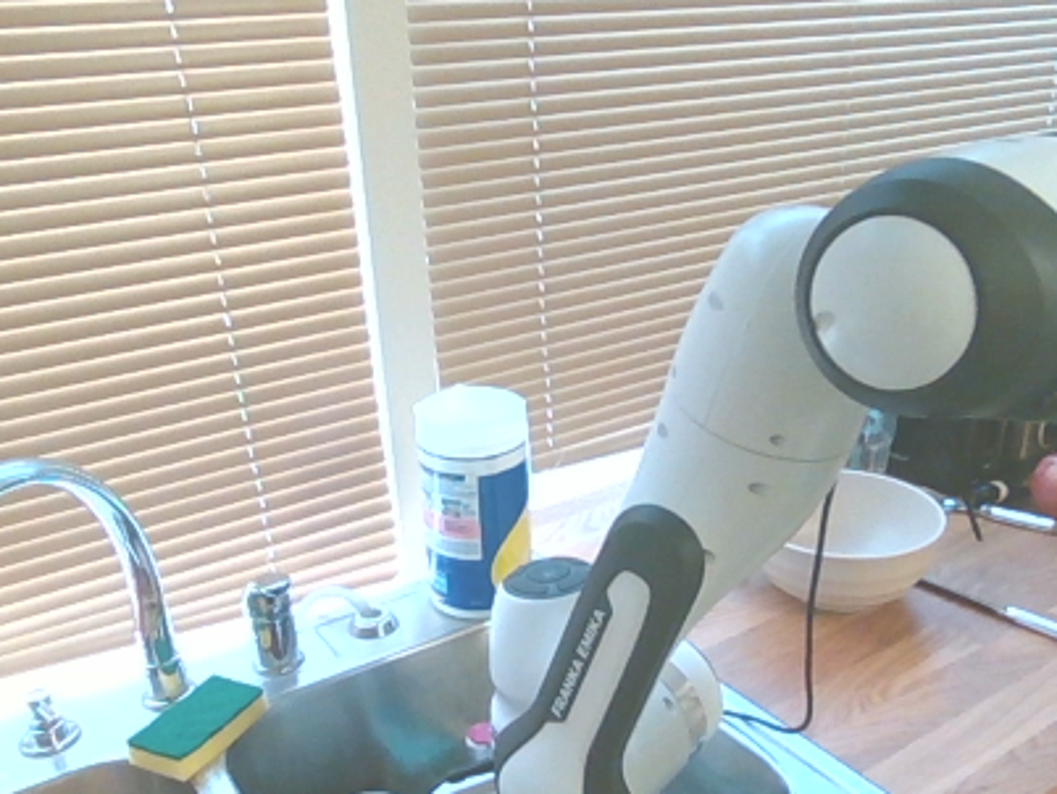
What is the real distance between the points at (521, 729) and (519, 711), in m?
0.112
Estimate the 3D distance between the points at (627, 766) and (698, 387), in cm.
23.8
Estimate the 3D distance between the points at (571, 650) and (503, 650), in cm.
14.5
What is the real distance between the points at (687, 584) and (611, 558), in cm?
4.6
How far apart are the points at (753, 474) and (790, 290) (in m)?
0.101
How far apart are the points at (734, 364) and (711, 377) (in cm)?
1.7
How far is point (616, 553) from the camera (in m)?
0.579
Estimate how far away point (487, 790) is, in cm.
80.2
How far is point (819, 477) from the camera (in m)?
0.563
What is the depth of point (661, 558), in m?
0.563
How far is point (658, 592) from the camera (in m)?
0.567
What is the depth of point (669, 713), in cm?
68.1
